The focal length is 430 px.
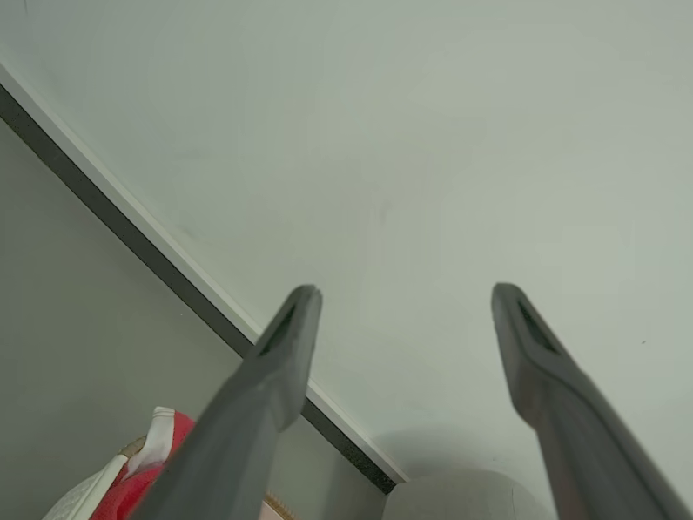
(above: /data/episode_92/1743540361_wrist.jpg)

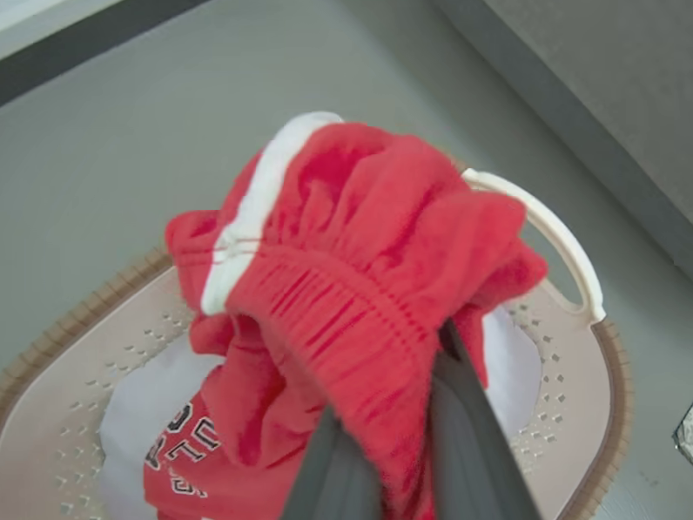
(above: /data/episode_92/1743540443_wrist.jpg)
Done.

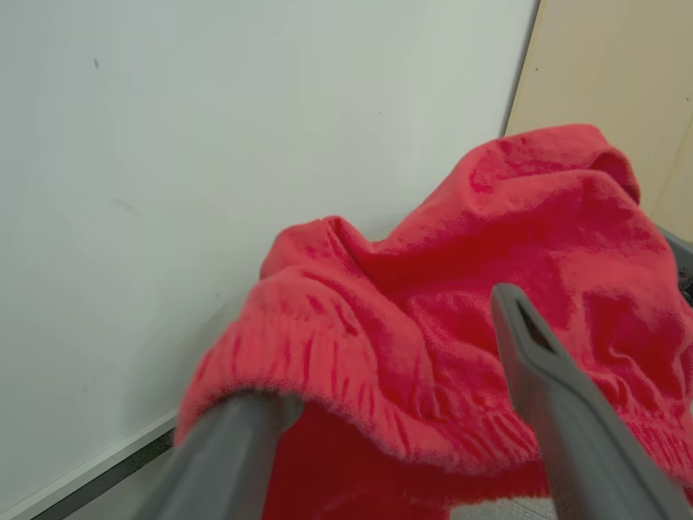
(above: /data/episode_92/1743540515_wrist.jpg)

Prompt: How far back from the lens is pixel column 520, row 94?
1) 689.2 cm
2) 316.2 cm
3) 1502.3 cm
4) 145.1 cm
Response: 4

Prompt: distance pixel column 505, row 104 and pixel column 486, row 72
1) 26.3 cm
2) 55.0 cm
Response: 1

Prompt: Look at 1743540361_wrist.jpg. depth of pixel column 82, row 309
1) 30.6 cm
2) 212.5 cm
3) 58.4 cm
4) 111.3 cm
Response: 3

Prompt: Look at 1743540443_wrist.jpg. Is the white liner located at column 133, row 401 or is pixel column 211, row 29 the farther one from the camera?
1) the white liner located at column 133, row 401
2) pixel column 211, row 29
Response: 2

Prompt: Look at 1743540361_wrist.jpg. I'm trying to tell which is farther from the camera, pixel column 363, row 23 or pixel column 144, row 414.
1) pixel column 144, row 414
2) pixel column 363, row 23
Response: 1

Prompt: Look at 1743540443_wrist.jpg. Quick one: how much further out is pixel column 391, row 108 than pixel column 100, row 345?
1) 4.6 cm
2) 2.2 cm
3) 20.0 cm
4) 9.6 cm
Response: 3

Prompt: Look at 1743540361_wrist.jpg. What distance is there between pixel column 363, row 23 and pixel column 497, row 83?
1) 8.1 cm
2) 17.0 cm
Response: 2

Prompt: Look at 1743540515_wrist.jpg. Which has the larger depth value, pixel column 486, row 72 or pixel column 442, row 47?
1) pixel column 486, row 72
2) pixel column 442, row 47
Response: 1

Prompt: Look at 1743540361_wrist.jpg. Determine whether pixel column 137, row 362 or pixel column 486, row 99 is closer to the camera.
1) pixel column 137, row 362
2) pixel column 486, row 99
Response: 2

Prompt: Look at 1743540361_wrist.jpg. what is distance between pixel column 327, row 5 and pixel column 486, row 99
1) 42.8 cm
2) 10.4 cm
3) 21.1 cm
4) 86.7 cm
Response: 3

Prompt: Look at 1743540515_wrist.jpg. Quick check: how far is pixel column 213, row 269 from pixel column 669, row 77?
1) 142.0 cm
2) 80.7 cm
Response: 1

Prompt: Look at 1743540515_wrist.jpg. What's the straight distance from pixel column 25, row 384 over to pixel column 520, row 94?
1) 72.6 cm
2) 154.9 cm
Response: 2

